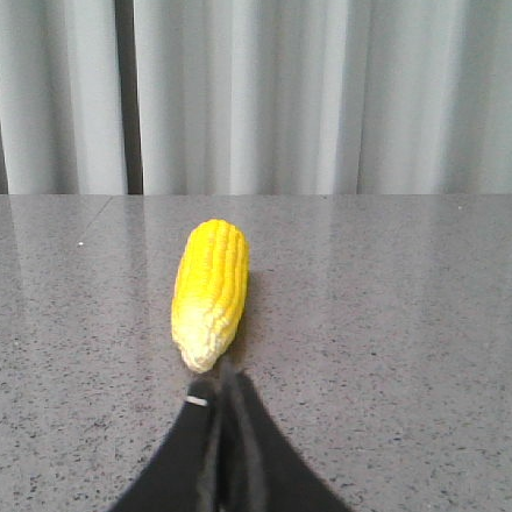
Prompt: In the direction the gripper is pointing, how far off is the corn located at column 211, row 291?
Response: 0.214 m

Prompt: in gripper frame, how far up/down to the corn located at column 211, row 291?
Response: 0.063 m down

